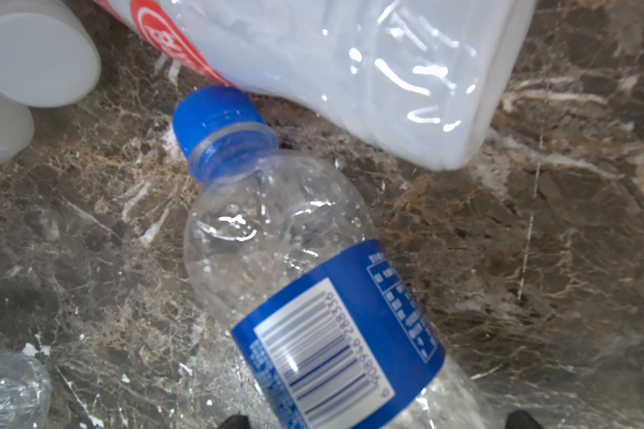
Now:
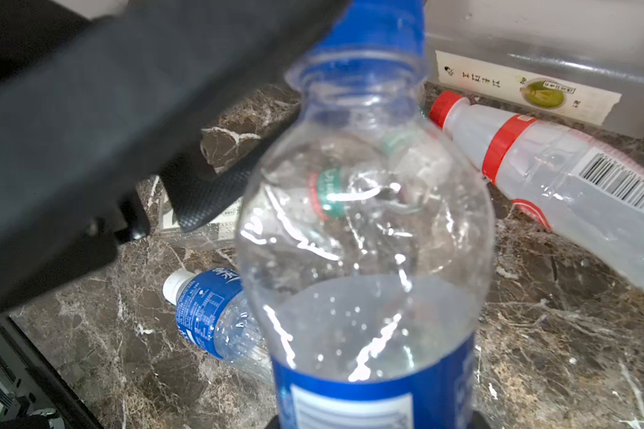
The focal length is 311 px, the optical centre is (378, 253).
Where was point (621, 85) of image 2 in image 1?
out of view
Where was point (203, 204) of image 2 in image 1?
moved
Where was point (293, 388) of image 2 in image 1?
moved
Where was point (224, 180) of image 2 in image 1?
moved
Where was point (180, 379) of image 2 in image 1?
out of view
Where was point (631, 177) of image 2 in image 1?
out of view
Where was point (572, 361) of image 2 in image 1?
hidden
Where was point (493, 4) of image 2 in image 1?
out of view
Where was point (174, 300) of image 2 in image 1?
out of view
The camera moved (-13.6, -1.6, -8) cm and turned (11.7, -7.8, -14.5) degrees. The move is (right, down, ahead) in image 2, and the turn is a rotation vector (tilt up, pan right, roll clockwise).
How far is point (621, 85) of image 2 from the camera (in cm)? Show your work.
Match in image 1: out of view, so can't triangulate
Depth by eye ≈ 17.8 cm
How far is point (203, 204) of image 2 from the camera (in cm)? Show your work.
Match in image 1: it moved, so can't triangulate
Depth by eye ≈ 11.5 cm
